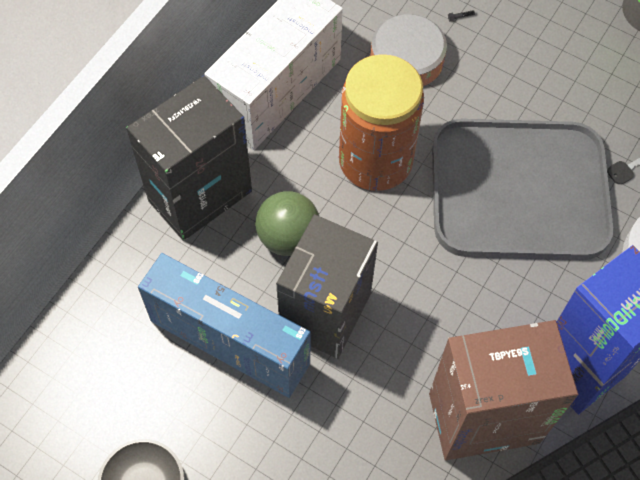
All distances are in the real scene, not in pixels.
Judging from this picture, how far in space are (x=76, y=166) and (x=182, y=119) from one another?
123mm

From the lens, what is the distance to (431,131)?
3.755ft

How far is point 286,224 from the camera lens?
1022mm

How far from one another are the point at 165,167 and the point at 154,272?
10.0cm

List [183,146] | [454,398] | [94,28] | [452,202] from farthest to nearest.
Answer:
[94,28]
[452,202]
[183,146]
[454,398]

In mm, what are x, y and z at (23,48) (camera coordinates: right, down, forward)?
(-623, -402, 2154)

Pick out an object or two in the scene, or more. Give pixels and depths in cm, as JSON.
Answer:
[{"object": "box", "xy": [192, 157], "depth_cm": 96.3}, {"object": "tray", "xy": [521, 189], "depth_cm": 111.0}]

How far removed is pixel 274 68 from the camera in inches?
41.97

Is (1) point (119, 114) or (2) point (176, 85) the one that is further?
(2) point (176, 85)

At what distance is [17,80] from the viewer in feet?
6.951

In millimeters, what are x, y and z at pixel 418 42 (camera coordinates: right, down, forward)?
(111, -223, 1155)

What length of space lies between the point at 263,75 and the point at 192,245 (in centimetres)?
19.3

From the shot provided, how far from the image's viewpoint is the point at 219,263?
107.1 centimetres

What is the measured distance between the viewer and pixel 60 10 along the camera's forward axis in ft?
7.213

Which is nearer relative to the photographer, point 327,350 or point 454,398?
point 454,398

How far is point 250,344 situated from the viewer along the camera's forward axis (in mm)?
937

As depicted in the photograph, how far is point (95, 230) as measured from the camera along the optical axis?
3.675 ft

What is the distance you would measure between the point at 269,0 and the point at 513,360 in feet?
1.899
